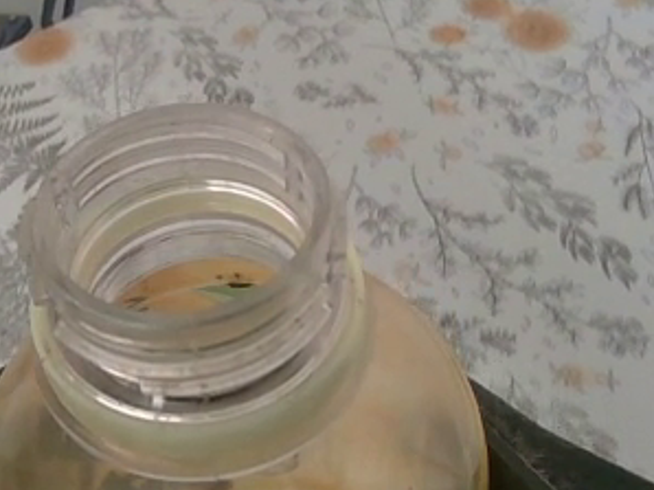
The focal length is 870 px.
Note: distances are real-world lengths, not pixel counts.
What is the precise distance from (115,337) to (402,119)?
1.507ft

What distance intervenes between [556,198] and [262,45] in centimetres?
22.2

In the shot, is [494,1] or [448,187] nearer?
[448,187]

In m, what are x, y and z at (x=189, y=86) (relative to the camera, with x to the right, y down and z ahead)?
(-0.090, -0.102, 0.557)

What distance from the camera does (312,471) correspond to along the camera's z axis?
0.306 ft

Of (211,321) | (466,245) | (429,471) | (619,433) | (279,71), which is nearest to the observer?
(211,321)

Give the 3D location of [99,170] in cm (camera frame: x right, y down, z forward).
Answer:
(-2.3, -0.8, 8.6)

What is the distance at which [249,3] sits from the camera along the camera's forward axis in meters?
0.61

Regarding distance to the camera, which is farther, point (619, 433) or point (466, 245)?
point (466, 245)

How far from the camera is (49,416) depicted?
3.75 inches

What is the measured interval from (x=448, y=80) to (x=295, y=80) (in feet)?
0.32

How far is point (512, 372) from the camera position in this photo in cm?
41.6

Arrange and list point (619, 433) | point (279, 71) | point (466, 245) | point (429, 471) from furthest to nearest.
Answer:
point (279, 71), point (466, 245), point (619, 433), point (429, 471)

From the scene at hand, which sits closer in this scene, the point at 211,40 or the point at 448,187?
the point at 448,187

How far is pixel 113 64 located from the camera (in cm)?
57.7

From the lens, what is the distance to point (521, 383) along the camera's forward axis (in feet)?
1.35

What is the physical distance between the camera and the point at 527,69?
54.7 cm

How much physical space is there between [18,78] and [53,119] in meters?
0.06

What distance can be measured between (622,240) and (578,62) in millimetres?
140

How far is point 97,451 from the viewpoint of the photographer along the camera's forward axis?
8.8cm

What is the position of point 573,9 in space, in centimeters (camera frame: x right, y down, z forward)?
(15.9, -15.3, 58.1)

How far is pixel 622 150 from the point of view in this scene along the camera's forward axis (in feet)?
1.64

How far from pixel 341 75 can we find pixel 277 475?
1.579 feet
